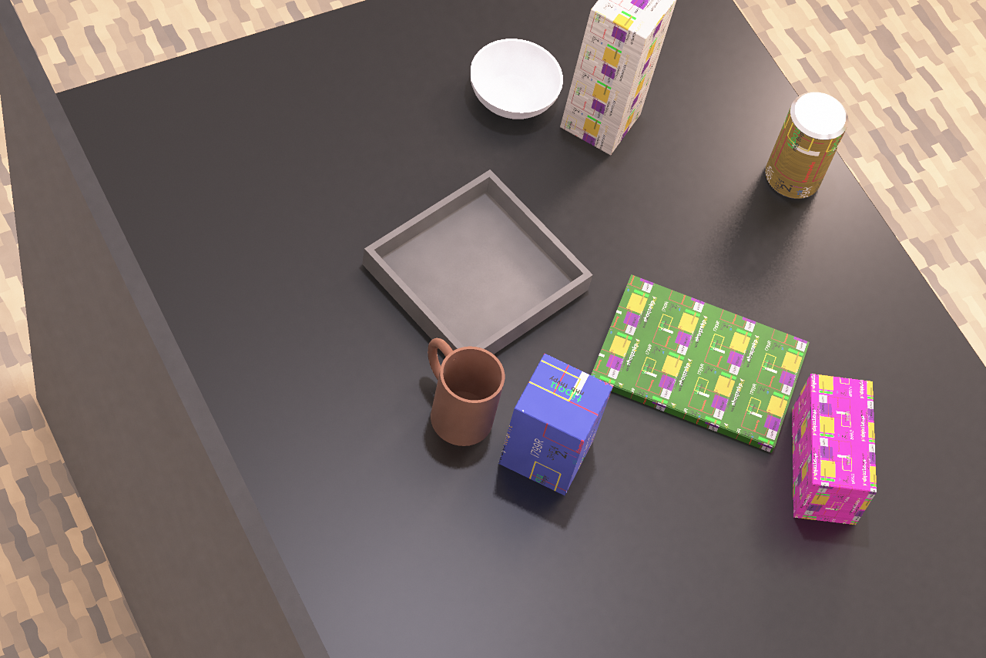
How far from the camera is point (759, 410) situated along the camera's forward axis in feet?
7.14

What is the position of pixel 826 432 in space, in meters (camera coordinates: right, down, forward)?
(0.342, 0.106, 2.096)

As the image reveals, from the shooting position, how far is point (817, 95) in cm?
227.1

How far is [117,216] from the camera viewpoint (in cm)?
221.2

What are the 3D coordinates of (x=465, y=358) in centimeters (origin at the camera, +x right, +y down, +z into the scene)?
(-2.8, 3.0, 209.1)

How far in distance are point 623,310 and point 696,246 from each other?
0.13 m

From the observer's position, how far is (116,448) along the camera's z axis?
235.2 cm

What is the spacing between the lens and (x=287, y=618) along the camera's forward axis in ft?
5.94

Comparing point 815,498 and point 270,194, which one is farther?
point 270,194

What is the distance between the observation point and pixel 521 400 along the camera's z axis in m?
2.02

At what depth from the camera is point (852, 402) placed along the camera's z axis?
212.0 centimetres

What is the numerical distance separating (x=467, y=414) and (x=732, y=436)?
0.30 meters

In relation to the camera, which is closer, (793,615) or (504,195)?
(793,615)

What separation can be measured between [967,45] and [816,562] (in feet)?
5.12

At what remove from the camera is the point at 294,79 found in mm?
2340

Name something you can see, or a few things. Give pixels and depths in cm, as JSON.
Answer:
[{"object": "box", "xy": [833, 449], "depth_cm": 208.7}, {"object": "tray", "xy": [477, 267], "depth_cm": 223.5}]

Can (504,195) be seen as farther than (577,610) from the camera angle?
Yes

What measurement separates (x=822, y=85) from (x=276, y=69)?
1.26 m
